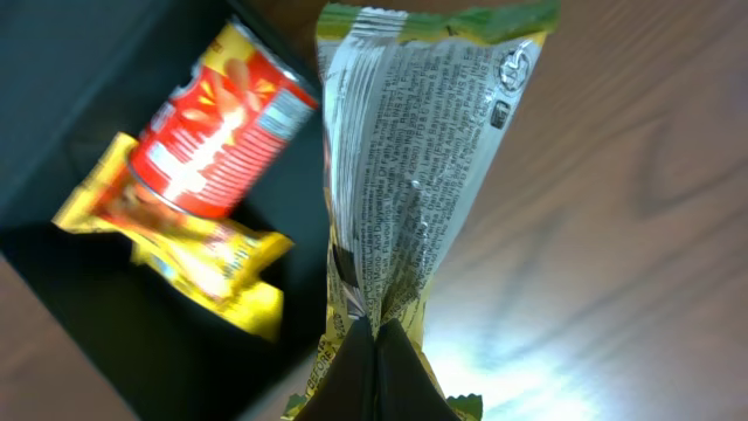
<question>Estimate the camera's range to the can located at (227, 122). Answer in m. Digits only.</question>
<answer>0.199</answer>
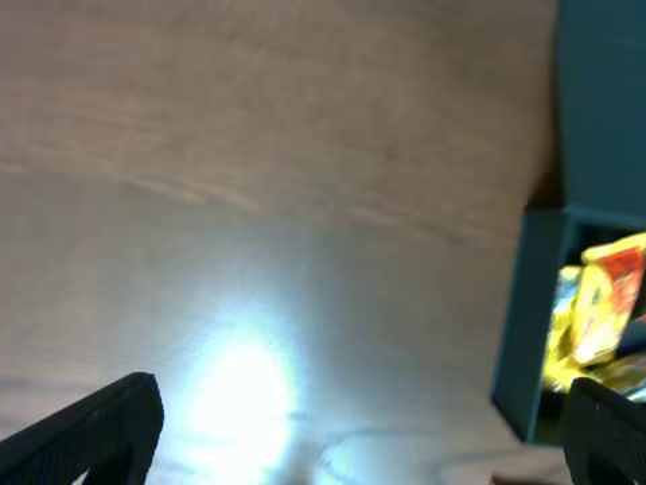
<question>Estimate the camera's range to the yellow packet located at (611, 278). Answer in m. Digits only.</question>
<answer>0.356</answer>
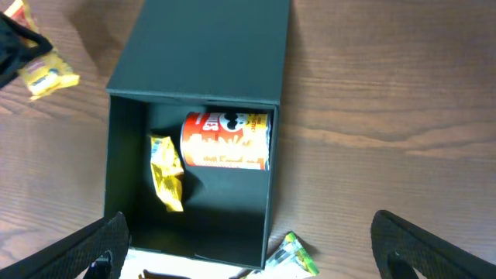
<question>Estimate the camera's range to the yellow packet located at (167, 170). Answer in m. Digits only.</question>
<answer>0.336</answer>
